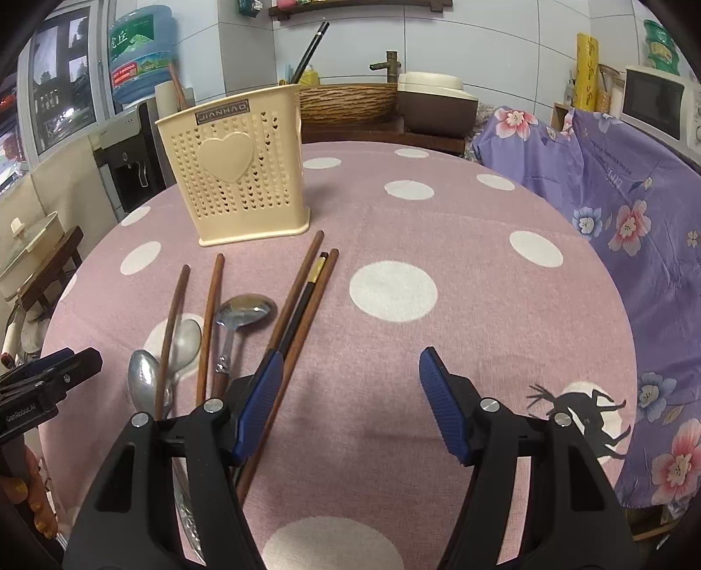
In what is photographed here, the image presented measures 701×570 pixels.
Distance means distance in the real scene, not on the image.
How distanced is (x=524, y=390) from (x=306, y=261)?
20.2 centimetres

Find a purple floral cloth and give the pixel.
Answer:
(614, 210)

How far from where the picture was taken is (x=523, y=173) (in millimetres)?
569

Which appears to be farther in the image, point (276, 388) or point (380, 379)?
point (380, 379)

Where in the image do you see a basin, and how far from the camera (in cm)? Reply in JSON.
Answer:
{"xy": [350, 101], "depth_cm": 66.1}

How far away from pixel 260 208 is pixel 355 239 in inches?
4.01

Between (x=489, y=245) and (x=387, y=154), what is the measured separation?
324 millimetres

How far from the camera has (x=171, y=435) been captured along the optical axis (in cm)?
6.1

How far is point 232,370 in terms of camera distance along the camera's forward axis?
0.162 m

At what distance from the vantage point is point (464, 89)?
84.0 centimetres

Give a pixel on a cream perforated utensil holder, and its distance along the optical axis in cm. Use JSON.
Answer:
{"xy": [238, 171], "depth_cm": 22.2}

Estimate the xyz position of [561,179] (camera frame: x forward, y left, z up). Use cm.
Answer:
(55.5, -60.6, 29.9)

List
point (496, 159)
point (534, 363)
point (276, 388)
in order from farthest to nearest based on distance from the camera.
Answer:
point (496, 159) → point (534, 363) → point (276, 388)

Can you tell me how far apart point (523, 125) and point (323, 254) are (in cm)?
69.7

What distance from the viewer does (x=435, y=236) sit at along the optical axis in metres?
0.266

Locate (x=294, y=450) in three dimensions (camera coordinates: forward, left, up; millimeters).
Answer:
(124, 31, -91)

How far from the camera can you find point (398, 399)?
14.6 cm

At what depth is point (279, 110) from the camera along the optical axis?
187 millimetres

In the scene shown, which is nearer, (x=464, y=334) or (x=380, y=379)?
(x=380, y=379)

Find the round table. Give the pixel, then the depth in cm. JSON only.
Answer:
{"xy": [438, 245], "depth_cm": 25.6}

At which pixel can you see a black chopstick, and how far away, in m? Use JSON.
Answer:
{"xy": [306, 293], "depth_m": 0.206}

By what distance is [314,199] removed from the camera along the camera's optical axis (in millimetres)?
340
